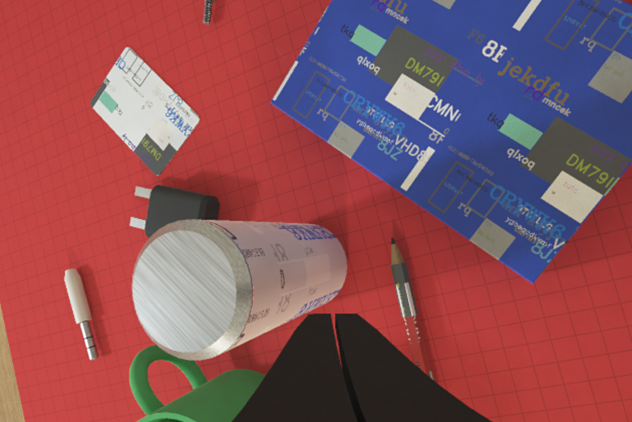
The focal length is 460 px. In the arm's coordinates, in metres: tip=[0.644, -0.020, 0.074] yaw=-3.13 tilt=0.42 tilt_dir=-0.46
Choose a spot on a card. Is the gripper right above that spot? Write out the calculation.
Card: at (143, 111)
Going straight down, the gripper lands at: (399, 278)
Offset right in the picture: about -0.190 m
Offset up in the picture: about 0.113 m
Picture right, in the arm's axes = (cos(yaw), sin(yaw)) = (cos(-3.13), sin(-3.13)) = (-1.000, -0.012)
Picture up, in the arm's axes = (-sin(yaw), cos(yaw)) = (0.012, -1.000)
Move = offset right * picture right + offset up * picture up = -0.190 * (-1.000, -0.012) + 0.113 * (0.012, -1.000) = (0.191, -0.111) m
Target = tip + move = (0.644, -0.020) + (0.191, -0.111) = (0.835, -0.131) m
Distance to move = sqrt(0.191^2 + (-0.111)^2) = 0.221 m
Lined up (within 0.02 m)? 0.221 >= 0.02, so no
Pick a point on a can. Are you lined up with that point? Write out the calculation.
Can: at (231, 281)
Going straight down, the gripper lands at: (399, 278)
Offset right in the picture: about -0.040 m
Offset up in the picture: about 0.009 m
Picture right, in the arm's axes = (cos(yaw), sin(yaw)) = (cos(-3.13), sin(-3.13)) = (-1.000, -0.012)
Picture up, in the arm's axes = (-sin(yaw), cos(yaw)) = (0.012, -1.000)
Move = offset right * picture right + offset up * picture up = -0.040 * (-1.000, -0.012) + 0.009 * (0.012, -1.000) = (0.040, -0.009) m
Target = tip + move = (0.644, -0.020) + (0.040, -0.009) = (0.684, -0.029) m
Distance to move = sqrt(0.040^2 + (-0.009)^2) = 0.041 m
Lined up (within 0.02 m)? 0.041 >= 0.02, so no
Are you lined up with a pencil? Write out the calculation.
Pencil: at (408, 310)
Going straight down, the gripper lands at: (399, 278)
Offset right in the picture: about 0.006 m
Offset up in the picture: about -0.019 m
Picture right, in the arm's axes = (cos(yaw), sin(yaw)) = (cos(-3.13), sin(-3.13)) = (-1.000, -0.012)
Picture up, in the arm's axes = (-sin(yaw), cos(yaw)) = (0.012, -1.000)
Move = offset right * picture right + offset up * picture up = 0.006 * (-1.000, -0.012) + (-0.019) * (0.012, -1.000) = (-0.006, 0.019) m
Target = tip + move = (0.644, -0.020) + (-0.006, 0.019) = (0.638, -0.001) m
Distance to move = sqrt((-0.006)^2 + 0.019^2) = 0.01992 m
Lined up (within 0.02 m)? 0.01992 < 0.02, so yes
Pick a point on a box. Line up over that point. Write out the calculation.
Box: at (488, 96)
Going straight down, the gripper lands at: (399, 278)
Offset right in the picture: about 0.046 m
Offset up in the picture: about 0.094 m
Picture right, in the arm's axes = (cos(yaw), sin(yaw)) = (cos(-3.13), sin(-3.13)) = (-1.000, -0.012)
Picture up, in the arm's axes = (-sin(yaw), cos(yaw)) = (0.012, -1.000)
Move = offset right * picture right + offset up * picture up = 0.046 * (-1.000, -0.012) + 0.094 * (0.012, -1.000) = (-0.045, -0.095) m
Target = tip + move = (0.644, -0.020) + (-0.045, -0.095) = (0.599, -0.115) m
Distance to move = sqrt((-0.045)^2 + (-0.095)^2) = 0.105 m
Lined up before the move (within 0.02 m)? 0.105 >= 0.02, so no
